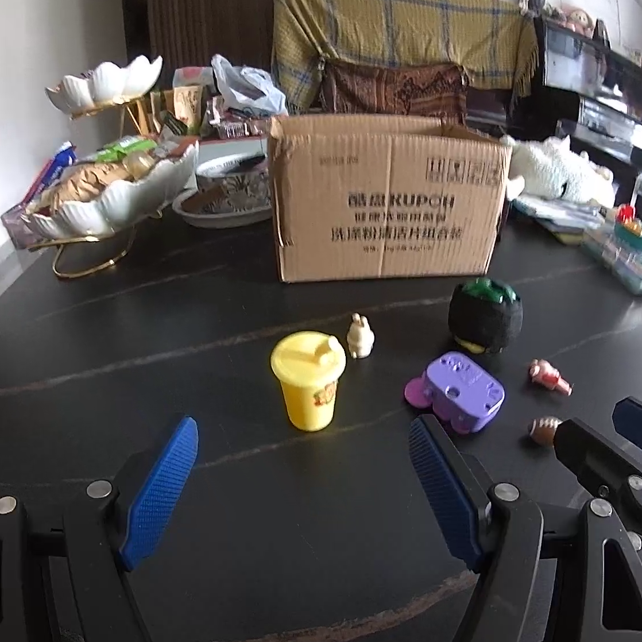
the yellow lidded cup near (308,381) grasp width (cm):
3.8
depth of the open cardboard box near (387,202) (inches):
12.0
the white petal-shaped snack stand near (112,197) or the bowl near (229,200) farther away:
bowl
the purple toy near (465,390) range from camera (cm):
21.2
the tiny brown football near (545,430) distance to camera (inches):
7.5
